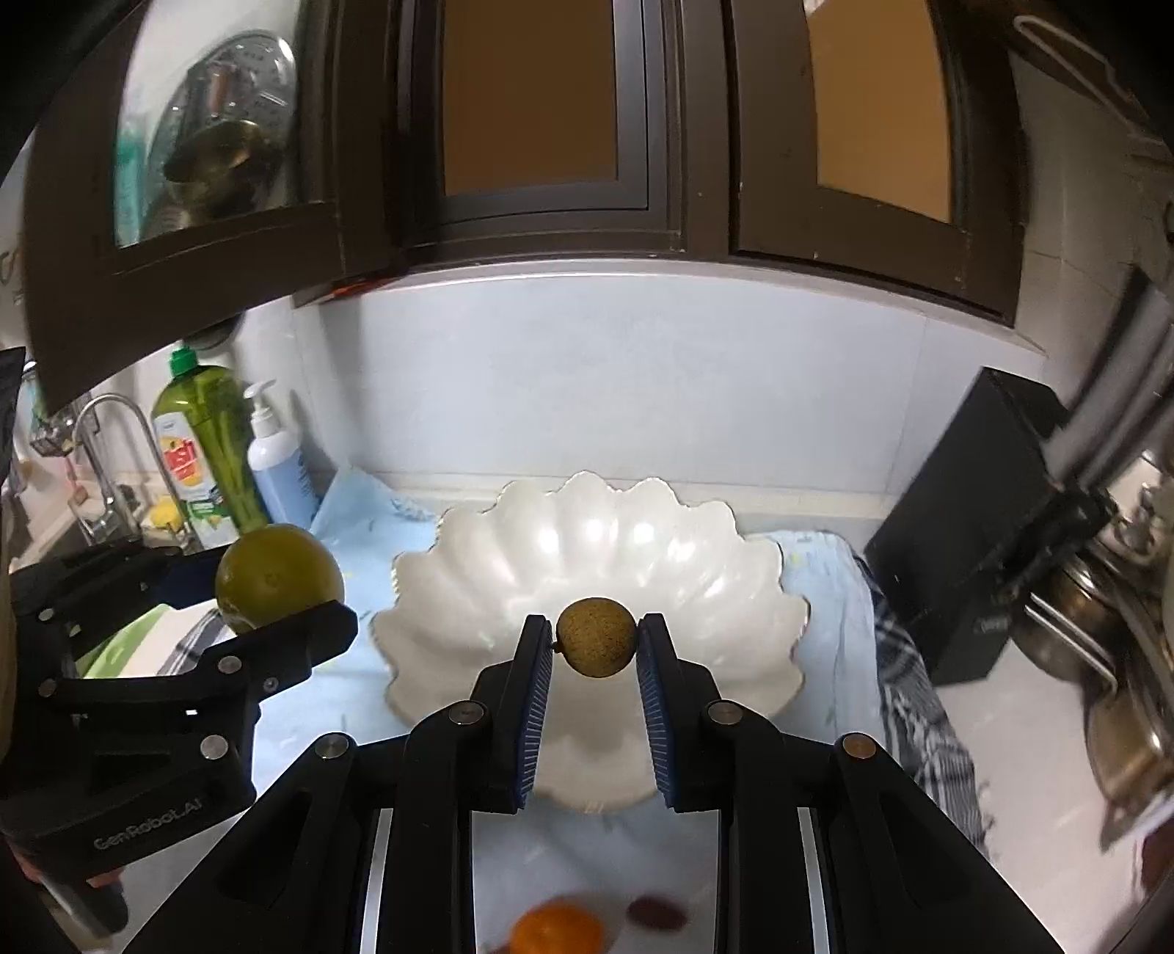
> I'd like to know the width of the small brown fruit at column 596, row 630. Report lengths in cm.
2.0
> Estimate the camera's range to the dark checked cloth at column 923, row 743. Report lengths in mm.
225
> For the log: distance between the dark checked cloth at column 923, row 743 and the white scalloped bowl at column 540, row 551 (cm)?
35.0
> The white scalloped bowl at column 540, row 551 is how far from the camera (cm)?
38.7
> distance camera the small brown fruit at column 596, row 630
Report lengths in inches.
4.4
